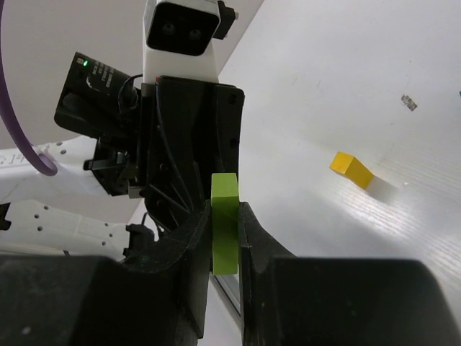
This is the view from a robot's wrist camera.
**Question:** A gripper starting at the camera moves straight at a fixed speed. Which of the narrow yellow block @ (344, 163) or the lime-green block @ (225, 185) takes more time to reach?
**Answer:** the narrow yellow block

**Question:** First claim: the narrow yellow block @ (344, 163) is not nearer the camera than the lime-green block @ (225, 185). Second claim: the lime-green block @ (225, 185) is not nearer the camera than the narrow yellow block @ (344, 163). Which is accurate, the second claim or the first claim?
**Answer:** the first claim

**Question:** Which direction word would guide someone correctly about where the lime-green block @ (225, 185) is relative to the narrow yellow block @ (344, 163), left or right?
**Answer:** left

**Question:** If this image were shown on a transparent display and viewed from its back, is the lime-green block @ (225, 185) to the left or right of the narrow yellow block @ (344, 163)?
**Answer:** right

